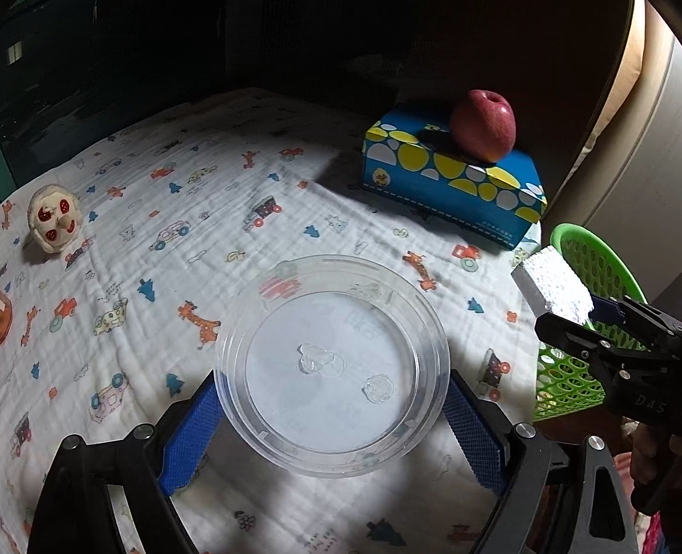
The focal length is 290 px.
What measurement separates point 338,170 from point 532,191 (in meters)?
0.255

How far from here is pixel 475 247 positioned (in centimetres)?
31.2

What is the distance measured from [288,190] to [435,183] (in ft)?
0.574

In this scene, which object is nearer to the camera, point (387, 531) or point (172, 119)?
point (387, 531)

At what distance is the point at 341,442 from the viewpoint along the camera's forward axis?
100 mm

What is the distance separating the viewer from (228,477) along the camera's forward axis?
147 mm

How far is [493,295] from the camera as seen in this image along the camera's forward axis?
269mm

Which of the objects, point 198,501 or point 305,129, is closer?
point 198,501

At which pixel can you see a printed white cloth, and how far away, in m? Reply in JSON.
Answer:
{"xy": [193, 239], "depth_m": 0.274}

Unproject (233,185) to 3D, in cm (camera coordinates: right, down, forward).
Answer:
(-13.6, -12.0, 33.8)

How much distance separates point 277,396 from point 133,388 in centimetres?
15.5

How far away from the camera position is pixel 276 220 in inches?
11.93

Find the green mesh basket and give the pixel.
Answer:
[579, 253]

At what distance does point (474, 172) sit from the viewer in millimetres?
273

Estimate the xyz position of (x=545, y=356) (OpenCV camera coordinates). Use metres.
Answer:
(0.229, 0.084, 0.251)

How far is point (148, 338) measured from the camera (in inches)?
7.85

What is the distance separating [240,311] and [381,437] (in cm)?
8.1

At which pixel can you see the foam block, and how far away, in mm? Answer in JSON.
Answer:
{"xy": [551, 287], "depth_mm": 148}

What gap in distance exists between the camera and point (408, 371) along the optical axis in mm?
117

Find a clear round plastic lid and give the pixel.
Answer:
(333, 365)

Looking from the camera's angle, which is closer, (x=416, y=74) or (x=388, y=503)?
(x=388, y=503)
